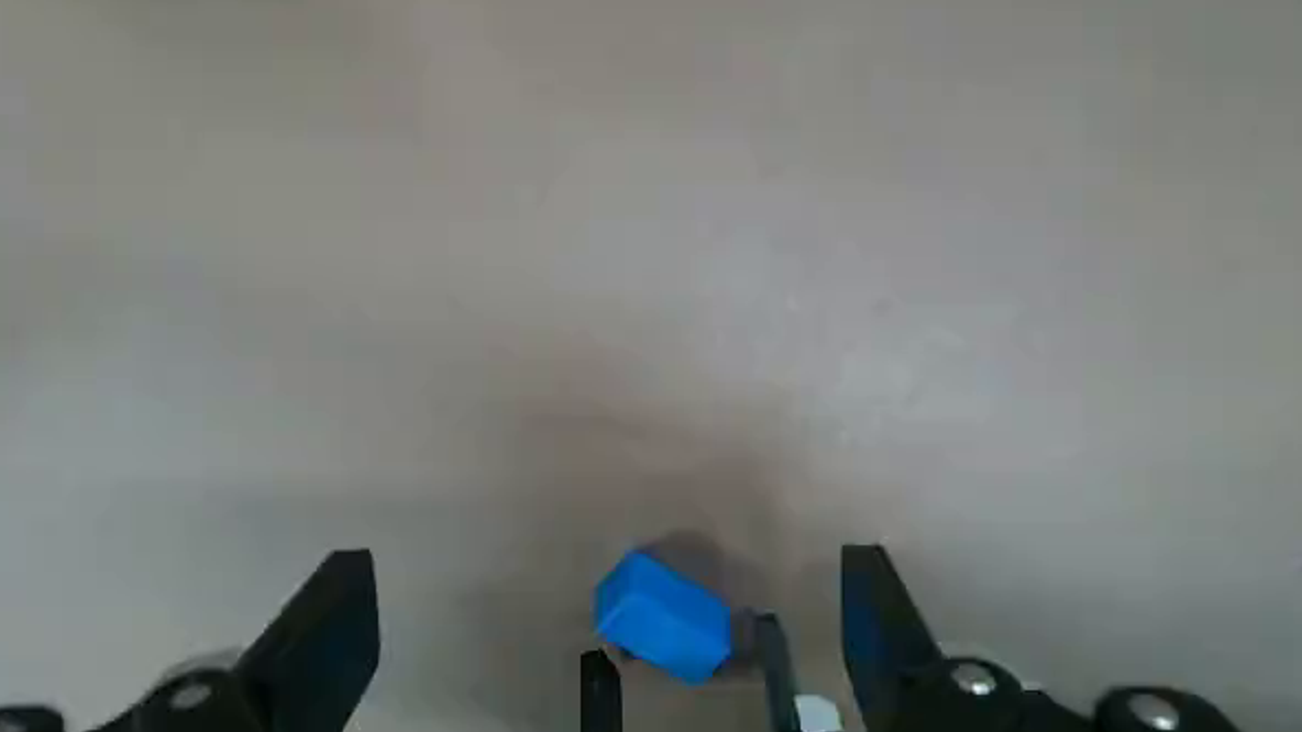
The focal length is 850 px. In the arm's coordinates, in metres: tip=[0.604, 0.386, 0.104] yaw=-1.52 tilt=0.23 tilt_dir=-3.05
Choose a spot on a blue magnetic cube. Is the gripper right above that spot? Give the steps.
Blue magnetic cube: at (656, 616)
Going straight down, the gripper lands at: (630, 332)
Offset right in the image ≈ 0.006 m
Offset up in the image ≈ -0.077 m
Image right, in the arm's axes = (cos(yaw), sin(yaw)) = (cos(-1.52), sin(-1.52)) = (0.051, -0.999)
Image up, in the arm's axes = (-sin(yaw), cos(yaw)) = (0.999, 0.051)
Move = offset right · image right + offset up · image up = 0.006 · (0.051, -0.999) + (-0.077) · (0.999, 0.051) = (-0.077, -0.010) m
Target = tip + move = (0.604, 0.386) + (-0.077, -0.010) = (0.527, 0.376) m
Distance to move = √((-0.077)² + (-0.010)²) = 0.078 m
Lined up (within 0.02 m)? 0.078 ≥ 0.02, so no
